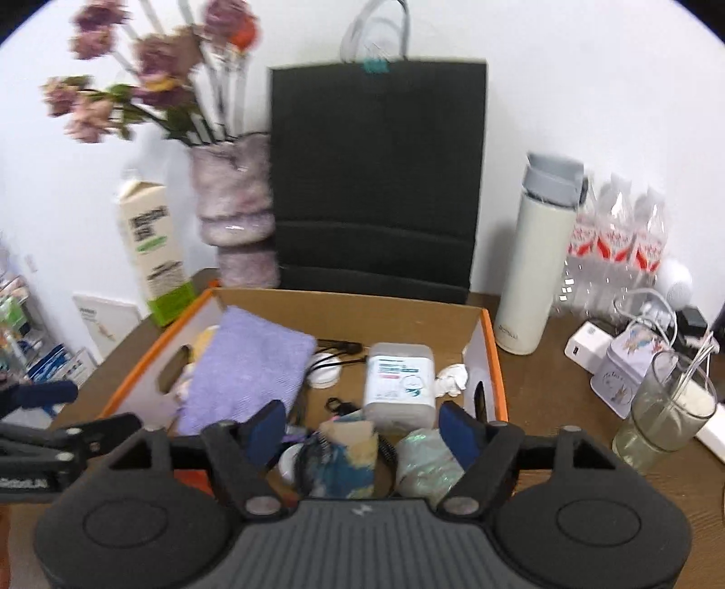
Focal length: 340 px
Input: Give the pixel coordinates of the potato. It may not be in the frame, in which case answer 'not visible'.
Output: not visible
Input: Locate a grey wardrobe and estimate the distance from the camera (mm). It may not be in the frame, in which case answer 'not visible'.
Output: not visible
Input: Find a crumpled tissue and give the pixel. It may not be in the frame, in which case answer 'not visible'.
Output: (451, 378)
